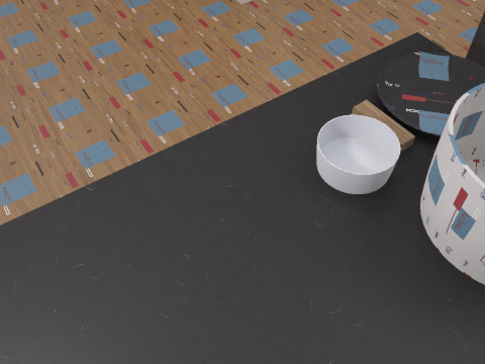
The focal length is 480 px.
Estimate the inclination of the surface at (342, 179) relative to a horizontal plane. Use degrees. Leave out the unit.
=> 86
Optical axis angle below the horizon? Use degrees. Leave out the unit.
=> 51
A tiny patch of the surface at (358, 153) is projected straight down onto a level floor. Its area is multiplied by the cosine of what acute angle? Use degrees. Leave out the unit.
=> 0
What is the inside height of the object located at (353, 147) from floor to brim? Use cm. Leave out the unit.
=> 3.8
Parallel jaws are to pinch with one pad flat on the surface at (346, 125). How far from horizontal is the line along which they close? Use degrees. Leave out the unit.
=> 4
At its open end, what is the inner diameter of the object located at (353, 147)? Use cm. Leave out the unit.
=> 10.1
